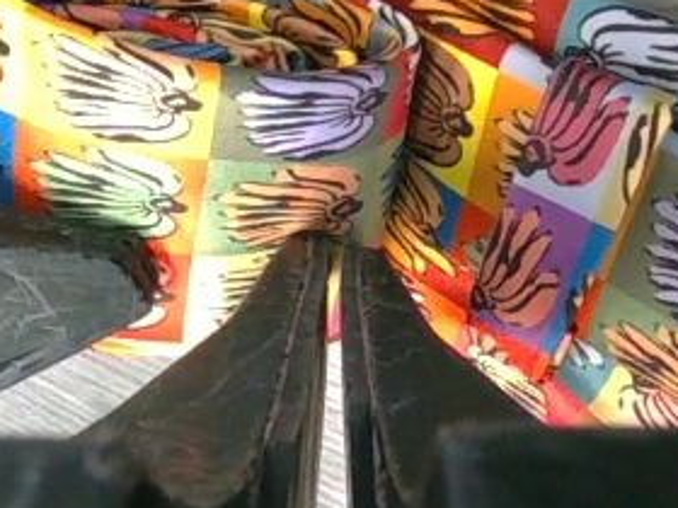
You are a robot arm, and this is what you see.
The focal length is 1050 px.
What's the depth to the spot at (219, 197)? roughly 13.1 cm
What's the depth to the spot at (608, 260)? roughly 12.7 cm
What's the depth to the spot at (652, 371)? roughly 13.6 cm
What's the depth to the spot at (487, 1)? roughly 13.4 cm
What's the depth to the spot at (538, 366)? roughly 13.8 cm
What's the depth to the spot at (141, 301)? roughly 13.9 cm
